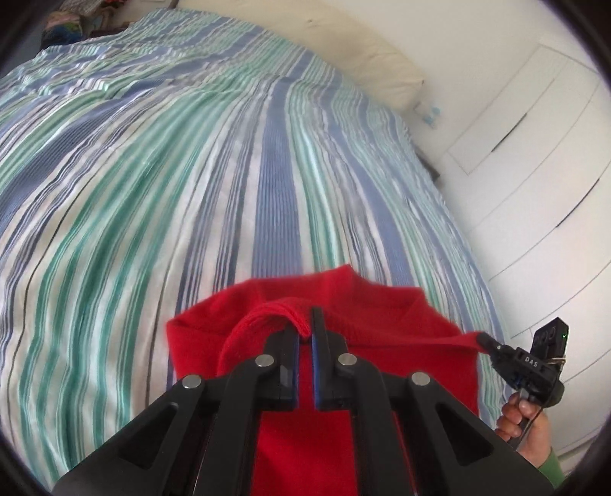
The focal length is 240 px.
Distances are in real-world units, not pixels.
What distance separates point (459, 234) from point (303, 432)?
0.755 metres

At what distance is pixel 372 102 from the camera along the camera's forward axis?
42.30 inches

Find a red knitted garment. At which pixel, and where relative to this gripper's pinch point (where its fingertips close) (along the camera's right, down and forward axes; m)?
(382, 317), offset (0.086, 0.035, 0.108)

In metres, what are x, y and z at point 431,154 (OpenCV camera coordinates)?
(1.078, -0.830, 1.636)

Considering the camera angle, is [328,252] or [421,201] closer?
[328,252]

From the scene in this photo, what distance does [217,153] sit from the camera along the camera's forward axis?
282mm

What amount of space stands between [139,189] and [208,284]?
0.413 ft

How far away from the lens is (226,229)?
21.9cm

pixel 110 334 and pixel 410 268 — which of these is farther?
pixel 410 268

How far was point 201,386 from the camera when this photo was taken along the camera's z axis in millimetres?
61

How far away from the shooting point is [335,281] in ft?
0.725

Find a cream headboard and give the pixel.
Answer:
(344,50)

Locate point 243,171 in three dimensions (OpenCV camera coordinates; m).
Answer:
(-0.077, -0.105, 0.284)

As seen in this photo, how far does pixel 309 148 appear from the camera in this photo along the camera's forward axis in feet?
1.432

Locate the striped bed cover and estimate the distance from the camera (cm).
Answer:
(191, 172), 24.0 cm

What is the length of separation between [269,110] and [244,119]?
0.490ft

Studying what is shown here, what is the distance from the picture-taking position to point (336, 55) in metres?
0.963

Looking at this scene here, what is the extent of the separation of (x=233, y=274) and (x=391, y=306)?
18.1 cm

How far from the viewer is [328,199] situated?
1.110ft

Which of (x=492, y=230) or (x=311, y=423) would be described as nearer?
(x=311, y=423)
